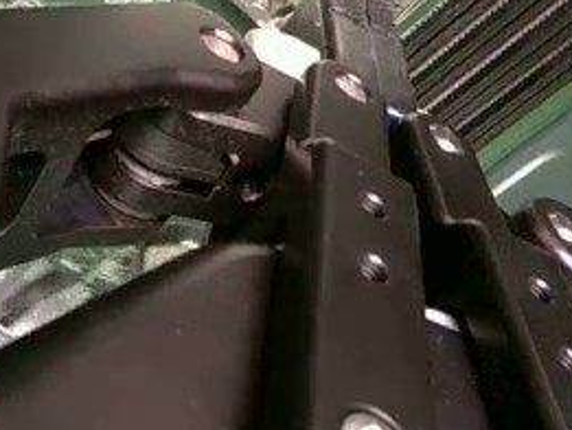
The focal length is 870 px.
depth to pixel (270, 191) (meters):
0.111
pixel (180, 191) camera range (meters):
0.116
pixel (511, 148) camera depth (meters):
0.229
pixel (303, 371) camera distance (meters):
0.072
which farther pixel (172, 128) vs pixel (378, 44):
pixel (378, 44)
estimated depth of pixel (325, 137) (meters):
0.112
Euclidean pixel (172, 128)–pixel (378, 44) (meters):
0.055
